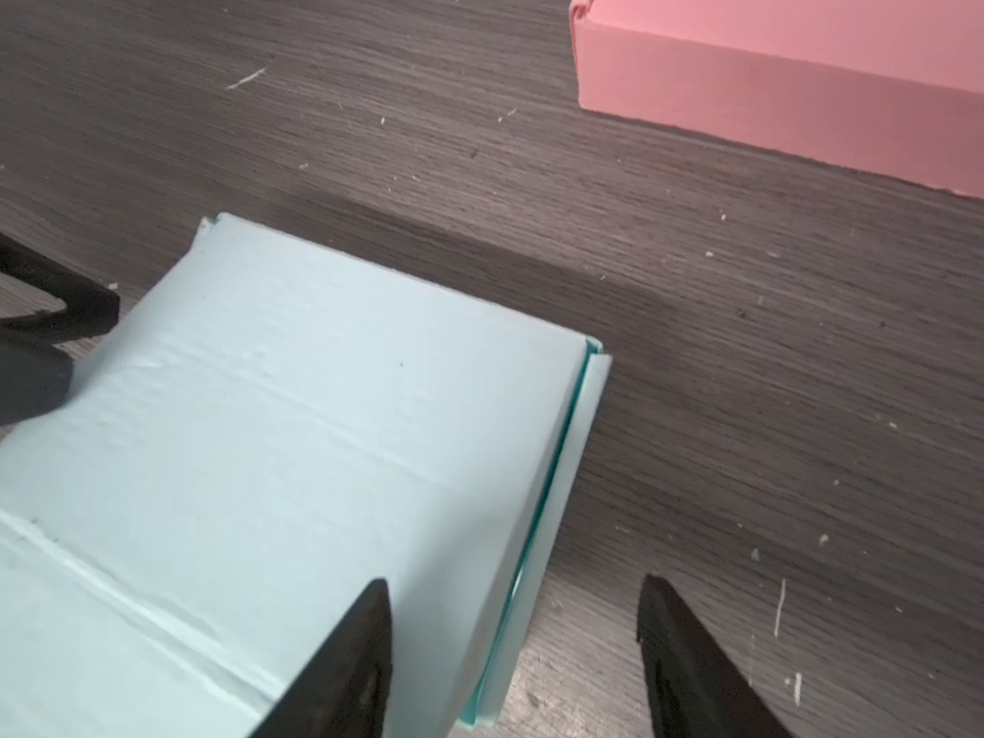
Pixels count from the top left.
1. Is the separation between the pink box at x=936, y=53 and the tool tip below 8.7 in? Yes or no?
Yes
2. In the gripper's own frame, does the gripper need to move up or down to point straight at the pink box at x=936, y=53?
Up
